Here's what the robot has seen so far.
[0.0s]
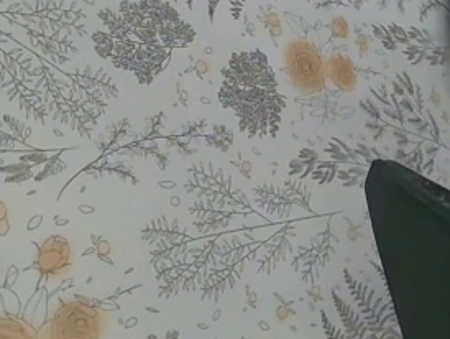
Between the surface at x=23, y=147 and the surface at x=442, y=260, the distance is 267 mm.
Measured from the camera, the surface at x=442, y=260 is 113 mm away.
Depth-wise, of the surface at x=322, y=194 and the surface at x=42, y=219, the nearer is the surface at x=42, y=219.
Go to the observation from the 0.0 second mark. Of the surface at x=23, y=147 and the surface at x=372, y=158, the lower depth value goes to the surface at x=23, y=147.
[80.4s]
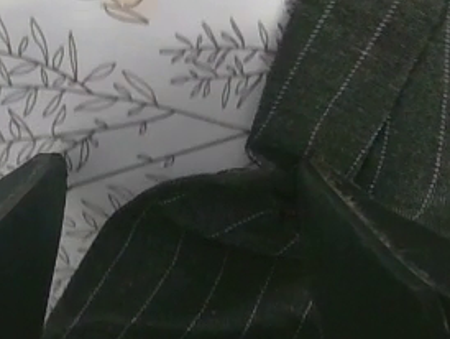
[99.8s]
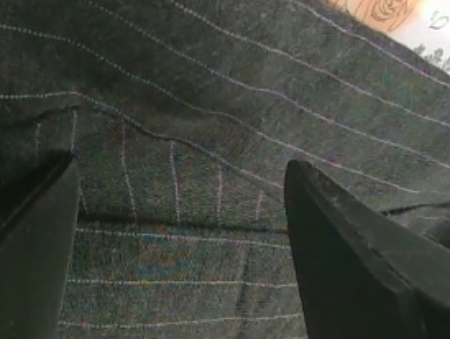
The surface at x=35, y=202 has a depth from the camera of 113 mm.
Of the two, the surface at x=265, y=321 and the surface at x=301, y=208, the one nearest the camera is the surface at x=301, y=208.
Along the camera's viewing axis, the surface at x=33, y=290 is 113 mm out.
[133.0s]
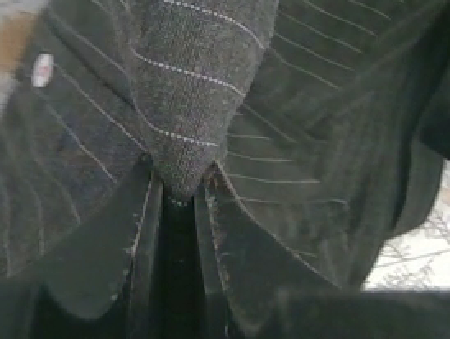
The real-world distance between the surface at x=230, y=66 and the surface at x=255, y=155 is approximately 227 mm.
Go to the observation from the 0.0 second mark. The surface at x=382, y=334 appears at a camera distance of 491 mm.
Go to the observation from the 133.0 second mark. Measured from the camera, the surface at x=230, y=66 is 128 mm away.
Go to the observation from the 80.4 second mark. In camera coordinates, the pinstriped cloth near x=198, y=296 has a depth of 163 mm.
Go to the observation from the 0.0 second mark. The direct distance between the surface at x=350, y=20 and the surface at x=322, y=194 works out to 150 mm.
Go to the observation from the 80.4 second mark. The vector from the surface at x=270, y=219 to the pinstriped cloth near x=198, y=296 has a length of 26 mm.
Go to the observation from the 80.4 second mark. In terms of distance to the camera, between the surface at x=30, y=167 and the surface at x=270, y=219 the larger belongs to the surface at x=270, y=219.
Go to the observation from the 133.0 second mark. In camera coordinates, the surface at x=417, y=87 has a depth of 395 mm.
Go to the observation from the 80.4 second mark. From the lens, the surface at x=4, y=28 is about 138 mm away.
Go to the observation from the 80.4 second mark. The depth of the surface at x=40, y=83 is 143 mm.
